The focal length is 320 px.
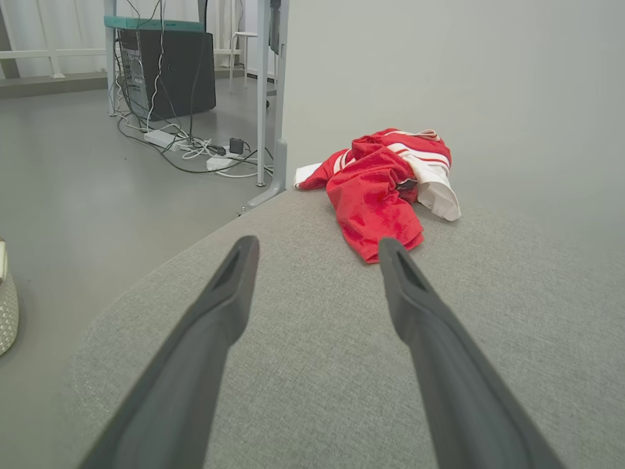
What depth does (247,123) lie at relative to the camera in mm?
1905

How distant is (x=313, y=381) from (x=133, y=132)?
193.0cm

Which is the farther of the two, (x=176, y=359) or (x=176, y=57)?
(x=176, y=57)

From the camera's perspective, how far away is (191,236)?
1016 mm

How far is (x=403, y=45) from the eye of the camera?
0.708 metres

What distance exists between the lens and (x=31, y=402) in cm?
59.0

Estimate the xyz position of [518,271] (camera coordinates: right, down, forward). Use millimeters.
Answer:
(206, 38, 307)

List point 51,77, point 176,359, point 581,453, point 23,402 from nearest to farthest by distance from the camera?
point 176,359 < point 581,453 < point 23,402 < point 51,77

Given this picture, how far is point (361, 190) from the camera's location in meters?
0.339

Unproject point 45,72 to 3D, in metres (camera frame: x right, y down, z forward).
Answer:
(-1.923, -1.164, 2.256)

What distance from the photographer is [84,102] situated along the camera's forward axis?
7.070 ft

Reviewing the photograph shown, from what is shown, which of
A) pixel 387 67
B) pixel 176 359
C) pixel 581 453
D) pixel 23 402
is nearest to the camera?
pixel 176 359

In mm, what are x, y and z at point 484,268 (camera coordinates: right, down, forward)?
(171, 34, 309)

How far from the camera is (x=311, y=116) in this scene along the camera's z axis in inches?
36.23

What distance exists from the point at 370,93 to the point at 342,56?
12.0cm

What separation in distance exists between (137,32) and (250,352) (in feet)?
5.937

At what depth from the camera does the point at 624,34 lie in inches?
19.50

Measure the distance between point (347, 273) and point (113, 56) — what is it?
2.075 meters

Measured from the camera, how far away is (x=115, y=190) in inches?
49.05

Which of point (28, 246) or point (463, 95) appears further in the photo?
point (28, 246)

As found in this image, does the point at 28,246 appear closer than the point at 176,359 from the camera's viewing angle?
No

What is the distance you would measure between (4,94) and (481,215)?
2.955 metres

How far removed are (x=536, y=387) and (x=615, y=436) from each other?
0.050 m
